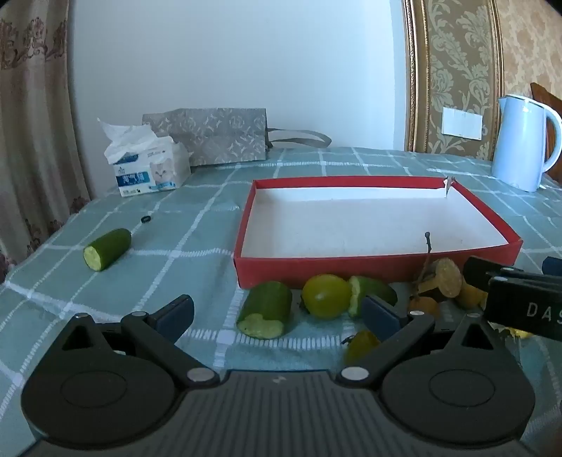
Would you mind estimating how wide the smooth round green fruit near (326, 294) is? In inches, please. 1.4 in or so.
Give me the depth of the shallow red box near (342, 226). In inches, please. 12.1 in, roughly.
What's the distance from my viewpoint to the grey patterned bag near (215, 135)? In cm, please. Looks like 53.4 cm.
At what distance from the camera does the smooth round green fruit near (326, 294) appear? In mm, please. Approximately 183 mm.
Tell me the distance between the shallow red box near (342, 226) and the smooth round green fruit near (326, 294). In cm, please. Around 14.0 cm.
